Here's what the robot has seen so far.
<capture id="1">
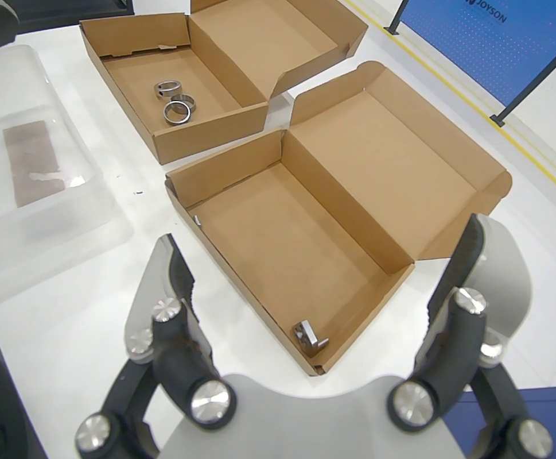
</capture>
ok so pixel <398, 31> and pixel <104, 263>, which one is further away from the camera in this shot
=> Pixel <398, 31>
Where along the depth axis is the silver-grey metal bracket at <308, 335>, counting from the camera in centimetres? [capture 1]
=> About 36.0 cm
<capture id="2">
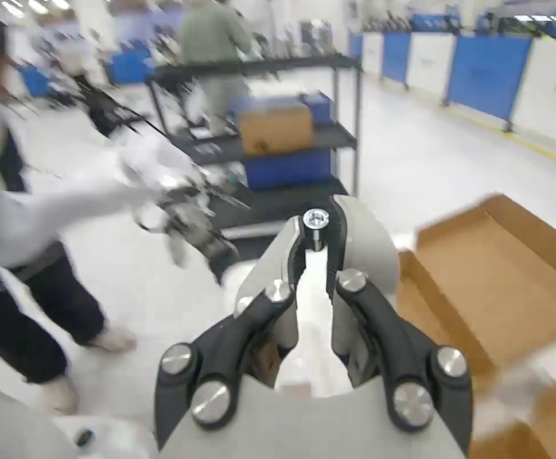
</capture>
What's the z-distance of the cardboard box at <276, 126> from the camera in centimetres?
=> About 118.7 cm
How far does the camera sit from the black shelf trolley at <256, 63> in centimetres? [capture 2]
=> About 104.3 cm
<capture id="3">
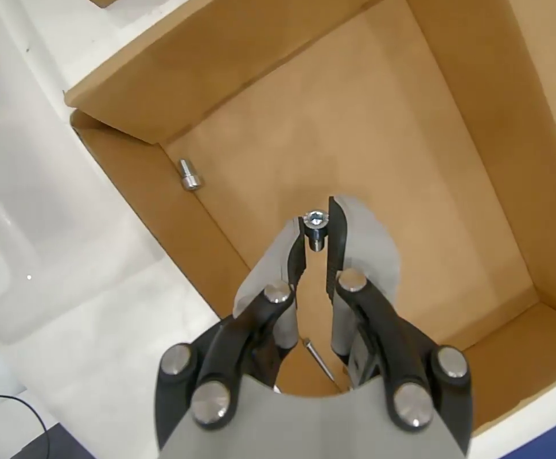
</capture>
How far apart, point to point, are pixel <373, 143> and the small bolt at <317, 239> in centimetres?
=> About 11.0 cm
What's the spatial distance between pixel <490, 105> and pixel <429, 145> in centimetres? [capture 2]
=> About 125.8 cm
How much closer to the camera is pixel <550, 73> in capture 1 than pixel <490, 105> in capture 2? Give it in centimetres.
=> 147.2 cm
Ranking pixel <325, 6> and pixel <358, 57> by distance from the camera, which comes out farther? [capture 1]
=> Pixel <358, 57>
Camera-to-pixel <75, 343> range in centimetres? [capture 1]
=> About 33.1 cm
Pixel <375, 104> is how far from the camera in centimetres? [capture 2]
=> About 457.0 cm
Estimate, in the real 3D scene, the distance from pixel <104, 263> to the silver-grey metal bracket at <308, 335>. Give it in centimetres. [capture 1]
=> About 28.5 cm
